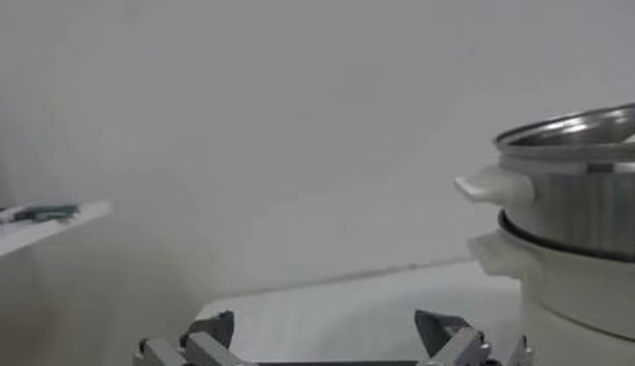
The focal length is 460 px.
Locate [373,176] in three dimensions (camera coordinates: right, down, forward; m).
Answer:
(0.088, -0.010, 0.728)

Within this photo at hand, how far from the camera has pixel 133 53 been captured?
0.720m

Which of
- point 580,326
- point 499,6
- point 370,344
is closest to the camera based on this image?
point 580,326

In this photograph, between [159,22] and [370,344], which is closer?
[370,344]

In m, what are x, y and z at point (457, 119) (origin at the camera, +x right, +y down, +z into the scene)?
(0.214, -0.096, 0.709)

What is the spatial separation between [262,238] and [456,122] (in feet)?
1.174

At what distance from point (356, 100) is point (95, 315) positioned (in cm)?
59.1

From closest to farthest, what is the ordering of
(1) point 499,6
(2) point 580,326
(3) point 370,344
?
(2) point 580,326, (3) point 370,344, (1) point 499,6

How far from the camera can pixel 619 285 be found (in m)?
0.286

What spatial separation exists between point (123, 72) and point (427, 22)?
477 mm

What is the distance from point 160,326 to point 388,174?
0.478 m

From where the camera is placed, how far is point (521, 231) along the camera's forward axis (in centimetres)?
36.0

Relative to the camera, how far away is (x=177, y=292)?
0.772 m

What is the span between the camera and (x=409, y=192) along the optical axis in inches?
28.70

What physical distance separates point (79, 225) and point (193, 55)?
13.80 inches

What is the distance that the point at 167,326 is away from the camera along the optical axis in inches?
30.79

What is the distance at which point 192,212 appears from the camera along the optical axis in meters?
0.751

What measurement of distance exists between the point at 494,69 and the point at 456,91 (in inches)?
2.49

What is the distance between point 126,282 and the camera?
30.50 inches

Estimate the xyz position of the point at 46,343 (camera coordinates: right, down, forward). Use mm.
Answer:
(-503, 295, 799)

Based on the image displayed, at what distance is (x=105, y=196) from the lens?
0.754 m

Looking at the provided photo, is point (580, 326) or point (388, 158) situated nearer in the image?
point (580, 326)
